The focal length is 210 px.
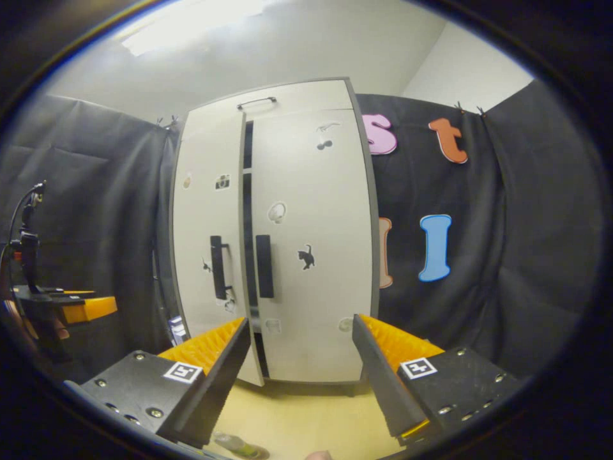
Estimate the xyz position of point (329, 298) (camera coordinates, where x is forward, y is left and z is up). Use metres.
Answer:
(0.440, -0.054, -0.176)

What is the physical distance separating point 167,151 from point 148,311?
1000mm

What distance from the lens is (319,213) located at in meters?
0.447

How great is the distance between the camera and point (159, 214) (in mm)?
877

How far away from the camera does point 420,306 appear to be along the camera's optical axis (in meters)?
0.805

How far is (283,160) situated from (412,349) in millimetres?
471

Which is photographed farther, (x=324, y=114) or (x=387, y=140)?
(x=387, y=140)

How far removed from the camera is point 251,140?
1.569ft

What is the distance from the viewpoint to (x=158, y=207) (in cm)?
87.8

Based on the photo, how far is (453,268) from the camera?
0.780 metres

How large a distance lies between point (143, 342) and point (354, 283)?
3.742 feet

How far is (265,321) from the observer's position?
455mm

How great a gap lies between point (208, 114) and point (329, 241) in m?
0.581

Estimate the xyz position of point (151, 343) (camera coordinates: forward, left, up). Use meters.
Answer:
(0.717, 0.851, -0.705)

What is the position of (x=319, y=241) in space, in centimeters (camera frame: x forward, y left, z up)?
(44.5, -2.9, -2.9)

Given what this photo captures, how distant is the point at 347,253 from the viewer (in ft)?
1.442

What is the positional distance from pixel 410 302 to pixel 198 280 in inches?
34.14

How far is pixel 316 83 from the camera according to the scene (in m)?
0.472

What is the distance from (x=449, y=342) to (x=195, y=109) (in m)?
1.704

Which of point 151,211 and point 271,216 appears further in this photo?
point 151,211

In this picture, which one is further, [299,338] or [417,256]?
[417,256]
